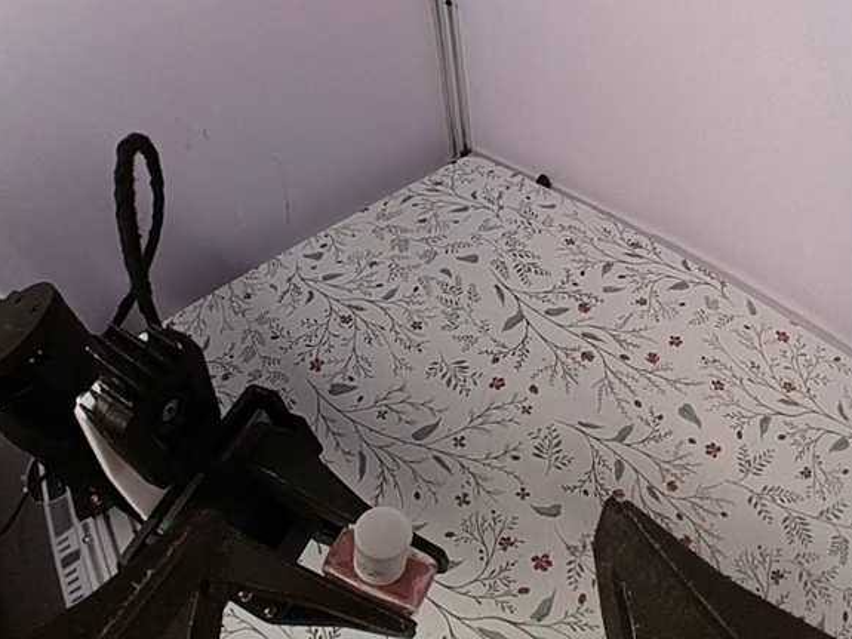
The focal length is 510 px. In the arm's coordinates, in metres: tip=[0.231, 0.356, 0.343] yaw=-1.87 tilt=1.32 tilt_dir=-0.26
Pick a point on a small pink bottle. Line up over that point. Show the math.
Small pink bottle: at (372, 558)
Where the gripper would land: below the image
Error right in the image ≈ -0.016 m
Error up in the image ≈ 0.009 m
Image right, in the arm's axes = (cos(yaw), sin(yaw)) = (cos(-1.87), sin(-1.87)) = (-0.295, -0.956)
Image up, in the arm's axes = (-sin(yaw), cos(yaw)) = (0.956, -0.295)
Move = error right * image right + error up * image up = -0.016 * (-0.295, -0.956) + 0.009 * (0.956, -0.295) = (0.013, 0.013) m
Goal = tip + move = (0.231, 0.356) + (0.013, 0.013) = (0.244, 0.369) m
Distance to move = sqrt(0.013^2 + 0.013^2) = 0.018 m
Lined up already (within 0.02 m)? 0.018 < 0.02, so yes
